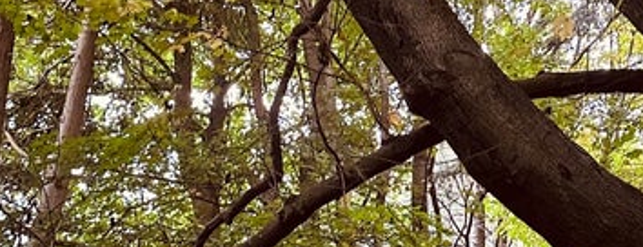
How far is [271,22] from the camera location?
641cm

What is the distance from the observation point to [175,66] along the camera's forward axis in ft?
24.3

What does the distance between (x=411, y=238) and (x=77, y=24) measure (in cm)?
168

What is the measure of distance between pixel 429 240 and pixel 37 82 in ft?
12.4

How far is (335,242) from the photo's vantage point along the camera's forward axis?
4.65 m

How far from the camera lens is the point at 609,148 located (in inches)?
181

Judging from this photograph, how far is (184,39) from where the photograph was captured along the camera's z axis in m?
4.15

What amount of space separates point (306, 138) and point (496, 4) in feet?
5.91

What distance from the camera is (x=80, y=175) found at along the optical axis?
4.95 meters

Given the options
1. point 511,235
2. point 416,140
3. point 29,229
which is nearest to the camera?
point 416,140

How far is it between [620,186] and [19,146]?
4867mm

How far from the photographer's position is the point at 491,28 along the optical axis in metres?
6.85

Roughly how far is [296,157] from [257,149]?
0.21 metres

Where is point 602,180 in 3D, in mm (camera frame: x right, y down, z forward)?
(704, 144, 2650)

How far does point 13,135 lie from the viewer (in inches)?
294

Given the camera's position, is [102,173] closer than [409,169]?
Yes

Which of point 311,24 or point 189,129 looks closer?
point 311,24

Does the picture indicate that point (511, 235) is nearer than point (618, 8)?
No

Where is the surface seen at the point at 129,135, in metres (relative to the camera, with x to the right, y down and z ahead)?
(-0.84, 0.05, 4.90)

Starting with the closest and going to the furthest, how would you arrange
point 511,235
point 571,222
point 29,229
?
point 571,222 → point 29,229 → point 511,235

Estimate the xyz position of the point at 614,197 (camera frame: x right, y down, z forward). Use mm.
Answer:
(728, 183, 2620)

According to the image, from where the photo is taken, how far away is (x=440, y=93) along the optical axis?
2.76 metres

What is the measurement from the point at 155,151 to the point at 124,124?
52.1 inches
